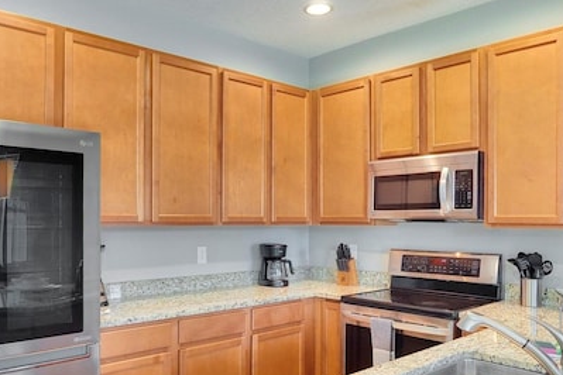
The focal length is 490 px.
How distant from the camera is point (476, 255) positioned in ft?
10.5

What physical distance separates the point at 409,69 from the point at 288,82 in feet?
3.47

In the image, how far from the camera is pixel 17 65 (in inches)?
93.6

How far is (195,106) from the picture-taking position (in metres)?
3.15

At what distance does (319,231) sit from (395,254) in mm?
764

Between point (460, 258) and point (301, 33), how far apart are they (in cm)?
190

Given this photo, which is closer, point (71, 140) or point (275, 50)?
point (71, 140)

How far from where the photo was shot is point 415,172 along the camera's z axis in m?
3.20

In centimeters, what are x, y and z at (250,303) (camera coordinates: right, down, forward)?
(-19, 72, 299)

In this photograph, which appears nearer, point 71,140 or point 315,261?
point 71,140

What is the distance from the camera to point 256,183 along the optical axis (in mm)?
3461

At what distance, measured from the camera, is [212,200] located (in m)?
3.19

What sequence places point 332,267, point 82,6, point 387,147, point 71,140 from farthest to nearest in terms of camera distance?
1. point 332,267
2. point 387,147
3. point 82,6
4. point 71,140

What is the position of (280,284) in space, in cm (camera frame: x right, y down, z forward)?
(-1, 73, 364)

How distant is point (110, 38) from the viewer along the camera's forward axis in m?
2.81

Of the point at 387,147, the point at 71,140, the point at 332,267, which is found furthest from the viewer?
the point at 332,267

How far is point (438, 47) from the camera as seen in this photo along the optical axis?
11.3 ft

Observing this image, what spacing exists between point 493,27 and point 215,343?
2553 mm

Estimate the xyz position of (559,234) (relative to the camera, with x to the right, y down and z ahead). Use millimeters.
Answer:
(1581, 278, 2933)

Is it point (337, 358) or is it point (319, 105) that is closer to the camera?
point (337, 358)

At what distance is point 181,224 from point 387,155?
1458mm

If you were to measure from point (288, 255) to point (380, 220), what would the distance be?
3.02 feet

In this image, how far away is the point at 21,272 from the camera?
77.1 inches
